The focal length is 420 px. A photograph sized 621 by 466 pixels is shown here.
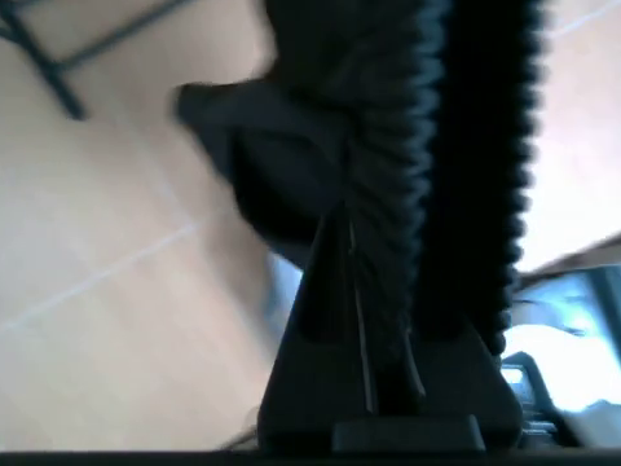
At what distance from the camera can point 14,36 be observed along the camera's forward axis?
0.998m

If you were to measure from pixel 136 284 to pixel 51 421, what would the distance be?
479 mm

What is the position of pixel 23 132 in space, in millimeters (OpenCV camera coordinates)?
(-724, -255, 1112)

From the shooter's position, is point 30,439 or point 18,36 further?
point 30,439

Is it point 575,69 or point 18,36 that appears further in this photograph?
point 575,69

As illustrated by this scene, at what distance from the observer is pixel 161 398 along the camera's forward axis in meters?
1.264

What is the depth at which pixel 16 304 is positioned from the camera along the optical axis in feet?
3.877

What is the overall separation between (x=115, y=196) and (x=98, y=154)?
113mm

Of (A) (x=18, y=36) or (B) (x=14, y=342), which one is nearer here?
(A) (x=18, y=36)

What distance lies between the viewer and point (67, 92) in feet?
3.588

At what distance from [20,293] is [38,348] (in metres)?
0.164

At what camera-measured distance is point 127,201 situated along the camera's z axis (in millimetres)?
1161

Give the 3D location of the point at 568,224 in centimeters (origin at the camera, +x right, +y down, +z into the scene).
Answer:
(80.8, -2.7, 128.2)

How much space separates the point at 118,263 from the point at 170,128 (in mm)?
392

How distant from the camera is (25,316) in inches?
46.83

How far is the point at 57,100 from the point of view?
1.078 metres

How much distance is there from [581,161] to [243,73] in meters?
1.027

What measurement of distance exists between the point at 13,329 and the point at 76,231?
327 mm

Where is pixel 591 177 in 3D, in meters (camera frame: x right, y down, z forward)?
(0.869, -0.170, 1.260)

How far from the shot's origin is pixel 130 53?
1098 mm

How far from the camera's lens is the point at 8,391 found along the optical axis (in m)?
1.221
